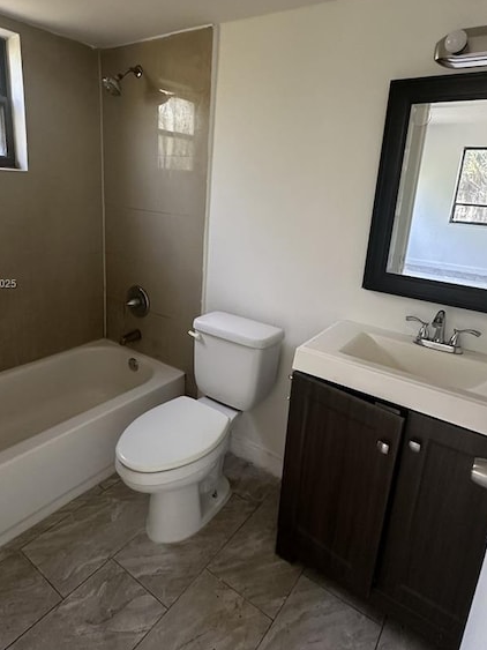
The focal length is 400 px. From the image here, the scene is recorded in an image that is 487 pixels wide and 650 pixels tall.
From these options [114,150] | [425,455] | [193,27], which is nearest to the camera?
[425,455]

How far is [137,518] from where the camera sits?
1868 mm

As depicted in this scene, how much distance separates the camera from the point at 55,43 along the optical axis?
2010mm

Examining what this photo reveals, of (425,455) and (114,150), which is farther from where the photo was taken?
(114,150)

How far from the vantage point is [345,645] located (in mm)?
1457

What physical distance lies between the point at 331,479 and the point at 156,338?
1421 mm

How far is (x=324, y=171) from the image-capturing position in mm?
1663

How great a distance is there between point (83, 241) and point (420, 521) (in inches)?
88.6

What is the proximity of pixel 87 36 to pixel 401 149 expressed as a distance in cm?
180

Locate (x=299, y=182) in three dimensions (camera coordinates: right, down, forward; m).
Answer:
(0.25, -0.64, 1.74)

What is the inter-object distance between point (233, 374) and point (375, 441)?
76cm

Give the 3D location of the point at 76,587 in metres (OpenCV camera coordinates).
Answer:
(-0.61, 0.94, 1.56)

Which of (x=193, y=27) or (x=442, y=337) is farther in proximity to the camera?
(x=193, y=27)

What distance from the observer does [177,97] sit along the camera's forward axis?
6.48ft

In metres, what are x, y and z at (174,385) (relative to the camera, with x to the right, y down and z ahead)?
(-0.40, 0.33, 2.37)

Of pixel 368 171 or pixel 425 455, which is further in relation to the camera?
pixel 368 171

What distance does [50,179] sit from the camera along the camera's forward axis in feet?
7.19

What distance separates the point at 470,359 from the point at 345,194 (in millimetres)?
786

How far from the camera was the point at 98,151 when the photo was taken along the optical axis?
7.81ft

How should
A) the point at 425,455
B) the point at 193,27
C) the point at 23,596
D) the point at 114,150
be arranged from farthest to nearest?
1. the point at 114,150
2. the point at 193,27
3. the point at 23,596
4. the point at 425,455

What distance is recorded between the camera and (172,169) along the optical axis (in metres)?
2.11

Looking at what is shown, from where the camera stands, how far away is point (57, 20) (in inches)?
71.0

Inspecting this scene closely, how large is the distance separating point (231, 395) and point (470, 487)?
1.03 metres
